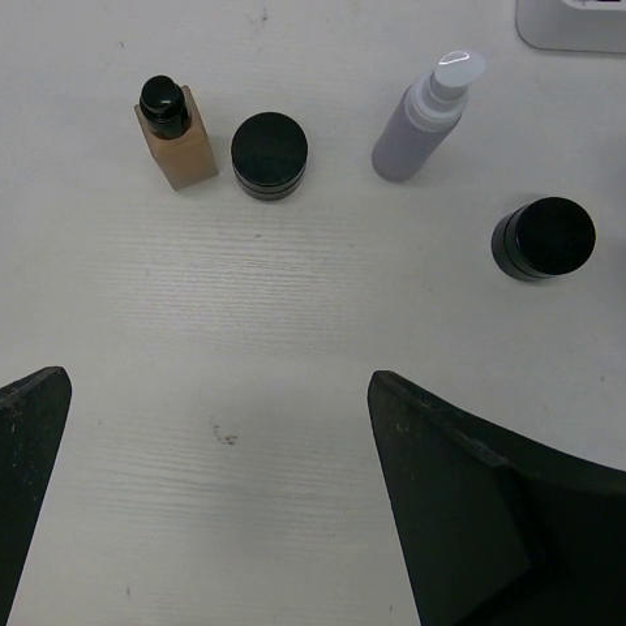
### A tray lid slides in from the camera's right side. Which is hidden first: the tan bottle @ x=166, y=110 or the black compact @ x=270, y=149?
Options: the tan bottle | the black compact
the black compact

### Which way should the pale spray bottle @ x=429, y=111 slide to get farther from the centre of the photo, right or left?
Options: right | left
right

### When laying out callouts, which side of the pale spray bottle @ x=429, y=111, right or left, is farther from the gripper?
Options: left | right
right

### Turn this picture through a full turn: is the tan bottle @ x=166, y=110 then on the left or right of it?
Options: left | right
left

